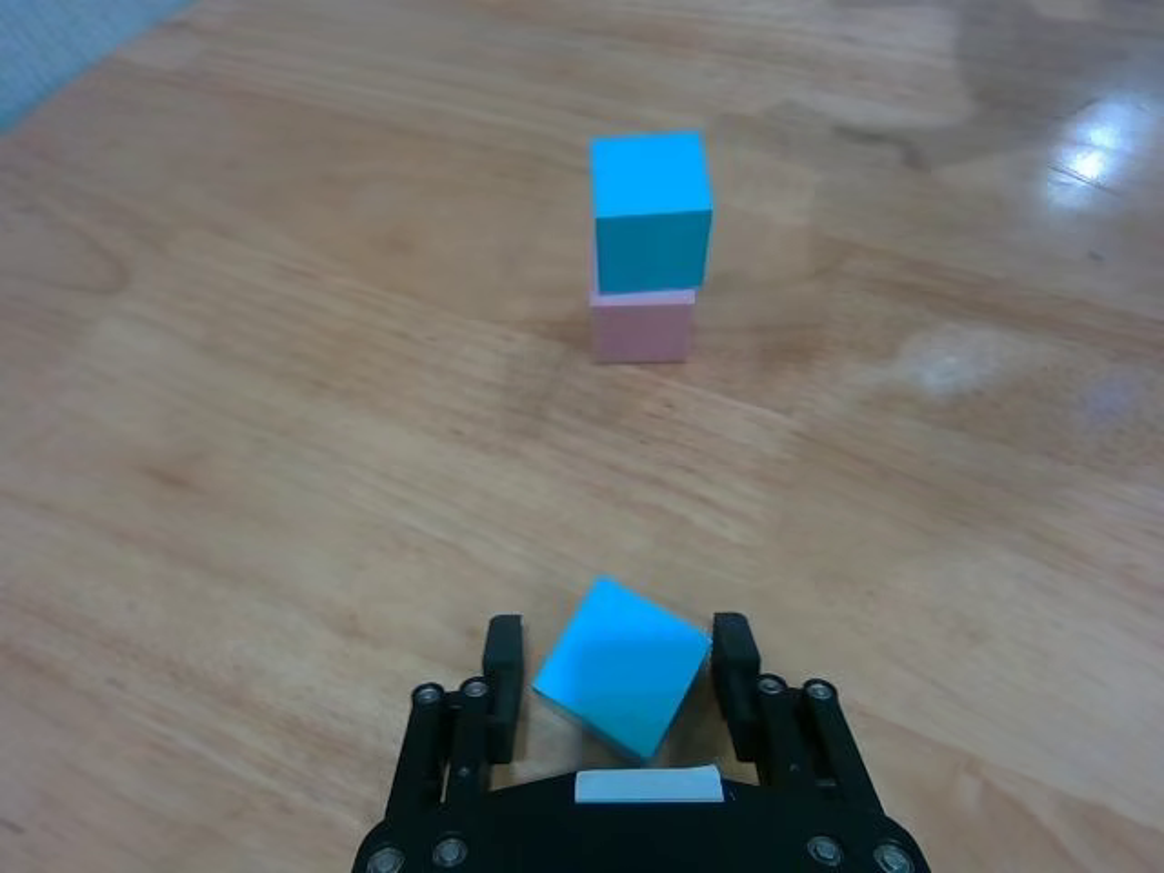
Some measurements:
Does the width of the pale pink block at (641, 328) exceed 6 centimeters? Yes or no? No.
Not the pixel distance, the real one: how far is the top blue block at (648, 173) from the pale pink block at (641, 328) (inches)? 1.8 inches.
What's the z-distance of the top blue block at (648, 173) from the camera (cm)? 18.6 centimeters.
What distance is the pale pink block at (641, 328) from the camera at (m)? 0.213 meters.
